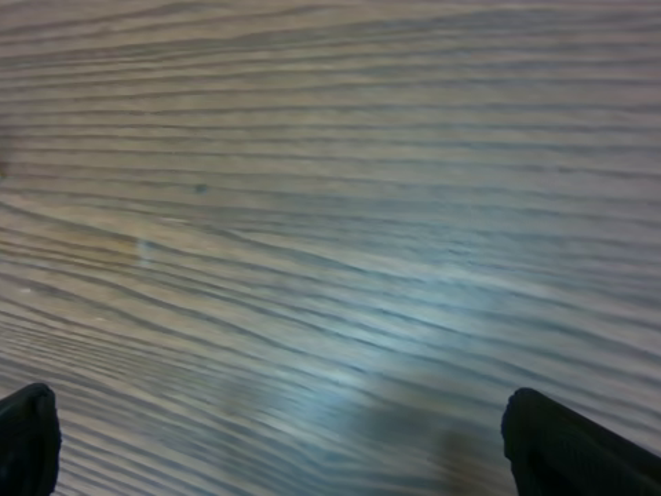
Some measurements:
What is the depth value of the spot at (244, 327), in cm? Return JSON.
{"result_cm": 17.0}

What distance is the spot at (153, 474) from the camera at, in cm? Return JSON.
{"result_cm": 15.7}

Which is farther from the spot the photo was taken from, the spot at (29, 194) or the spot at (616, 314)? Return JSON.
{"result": "spot at (29, 194)"}

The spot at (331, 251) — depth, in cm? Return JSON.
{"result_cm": 17.5}

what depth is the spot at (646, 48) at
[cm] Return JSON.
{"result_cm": 18.5}

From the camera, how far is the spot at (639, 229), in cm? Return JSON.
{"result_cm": 16.4}

